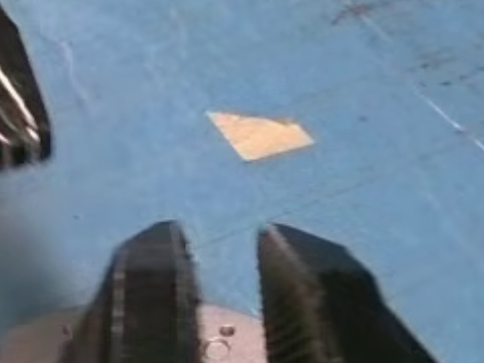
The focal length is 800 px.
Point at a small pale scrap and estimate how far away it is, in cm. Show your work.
Position in the image: (255, 138)
Edges: (222, 135), (310, 145)
Apparent span = √((310 − 222)² + (145 − 135)²) = 89 px
Actual span ≈ 2.8 cm
Distance from the camera = focal length × actual span / apparent span = 800 × 2.8 / 89 = 25.2 cm
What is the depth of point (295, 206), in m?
0.234
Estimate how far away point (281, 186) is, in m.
0.241
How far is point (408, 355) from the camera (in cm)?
7.5
